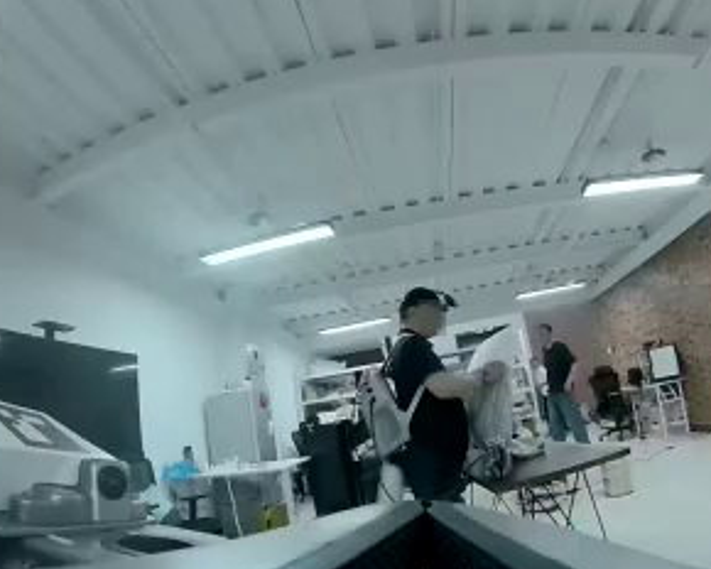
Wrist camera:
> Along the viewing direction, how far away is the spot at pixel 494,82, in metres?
Approx. 2.18 metres
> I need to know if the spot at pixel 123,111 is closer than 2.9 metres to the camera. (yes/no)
Yes
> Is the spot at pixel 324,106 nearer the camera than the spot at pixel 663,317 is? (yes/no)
Yes
